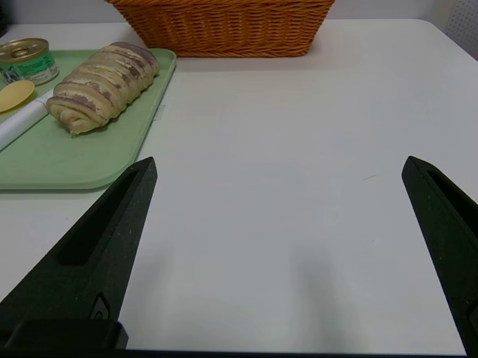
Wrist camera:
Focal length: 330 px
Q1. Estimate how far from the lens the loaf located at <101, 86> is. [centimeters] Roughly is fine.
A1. It's 31 centimeters away.

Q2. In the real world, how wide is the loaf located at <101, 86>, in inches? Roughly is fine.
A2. 3 inches, roughly.

